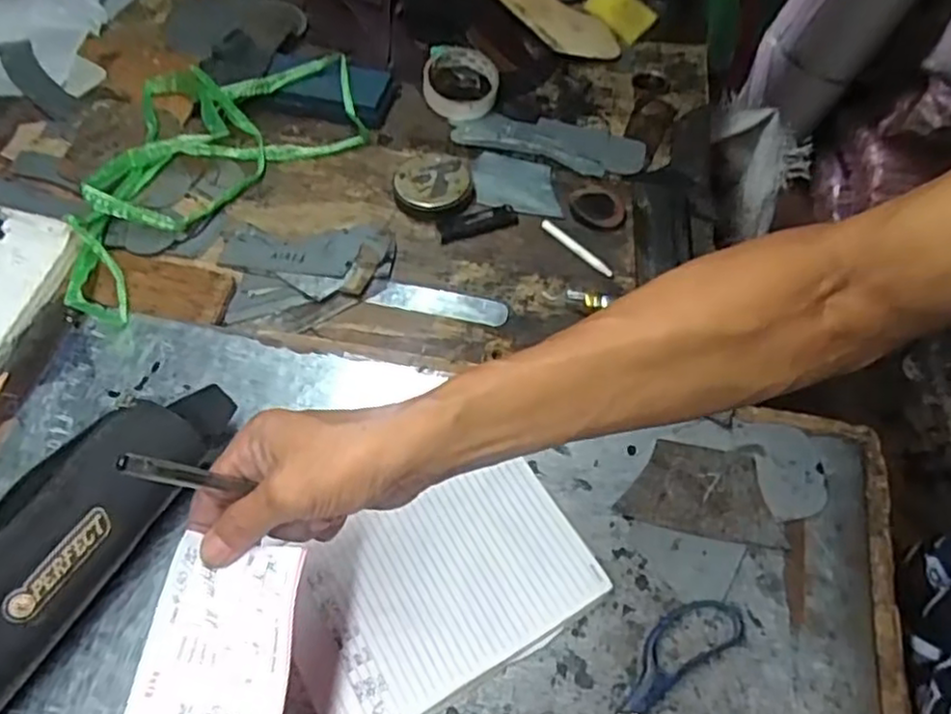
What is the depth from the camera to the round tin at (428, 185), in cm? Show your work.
Opposite edges: (392, 185), (474, 185)
Actual size parallel to the image plane ≈ 8.1 cm
Size in the image = 474 - 392 = 82 px
Focal length ≈ 700 px
Distance from the camera = focal length · actual size / size in the image = 700 · 8.1 / 82 = 69.1 cm
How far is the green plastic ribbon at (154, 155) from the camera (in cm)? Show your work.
Opposite edges: (65, 292), (350, 78)
Actual size parallel to the image plane ≈ 35.5 cm
Size in the image = √((350 - 65)² + (292 - 78)²) = 356 px
Distance from the camera = focal length · actual size / size in the image = 700 · 35.5 / 356 = 69.8 cm
